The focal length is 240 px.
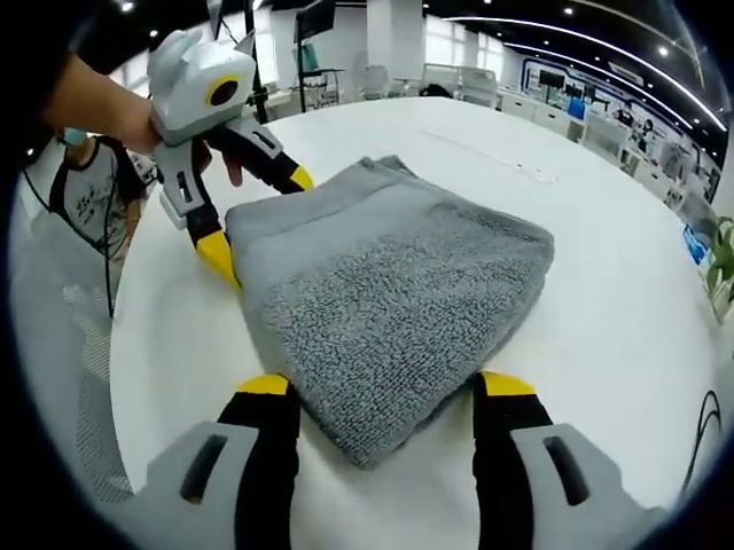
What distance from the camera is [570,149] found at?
0.483m

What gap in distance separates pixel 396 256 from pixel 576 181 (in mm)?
419

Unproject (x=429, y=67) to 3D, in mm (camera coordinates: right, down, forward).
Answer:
(592, -2390, 2126)

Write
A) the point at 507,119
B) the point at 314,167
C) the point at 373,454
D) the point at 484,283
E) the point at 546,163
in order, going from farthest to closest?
the point at 507,119, the point at 546,163, the point at 314,167, the point at 484,283, the point at 373,454

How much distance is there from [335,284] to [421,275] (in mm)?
44

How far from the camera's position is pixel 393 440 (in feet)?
0.240

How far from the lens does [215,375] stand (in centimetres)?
11.8

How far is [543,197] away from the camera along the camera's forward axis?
0.843 ft

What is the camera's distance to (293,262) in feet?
0.439

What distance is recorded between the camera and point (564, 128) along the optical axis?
60.78 inches

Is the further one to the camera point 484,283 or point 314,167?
point 314,167

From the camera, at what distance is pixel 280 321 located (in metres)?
0.109

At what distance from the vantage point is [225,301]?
0.518 ft

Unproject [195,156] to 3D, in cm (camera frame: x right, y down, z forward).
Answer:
(-16.0, -9.6, 14.9)

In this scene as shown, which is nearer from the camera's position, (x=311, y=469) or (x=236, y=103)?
(x=311, y=469)

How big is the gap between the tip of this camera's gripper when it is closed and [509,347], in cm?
7.0

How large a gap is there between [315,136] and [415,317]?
45.2 cm

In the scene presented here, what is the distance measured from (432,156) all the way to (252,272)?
304 mm

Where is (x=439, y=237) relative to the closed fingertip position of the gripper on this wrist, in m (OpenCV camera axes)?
(0.025, -0.073, 0.015)

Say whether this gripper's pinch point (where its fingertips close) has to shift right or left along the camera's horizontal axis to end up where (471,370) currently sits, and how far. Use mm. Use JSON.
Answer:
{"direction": "right", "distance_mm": 28}

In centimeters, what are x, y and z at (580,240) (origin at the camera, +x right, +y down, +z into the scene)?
(22.3, -3.0, 20.0)

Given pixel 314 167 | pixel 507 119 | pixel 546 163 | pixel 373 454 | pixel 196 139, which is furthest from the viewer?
pixel 507 119

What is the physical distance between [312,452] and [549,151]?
2.145 feet

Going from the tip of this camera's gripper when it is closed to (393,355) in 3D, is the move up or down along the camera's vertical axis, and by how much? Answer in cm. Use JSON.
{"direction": "up", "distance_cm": 1.9}

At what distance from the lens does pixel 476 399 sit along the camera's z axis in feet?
0.287

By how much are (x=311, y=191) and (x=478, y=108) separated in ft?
2.974

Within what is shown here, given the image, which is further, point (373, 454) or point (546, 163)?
point (546, 163)
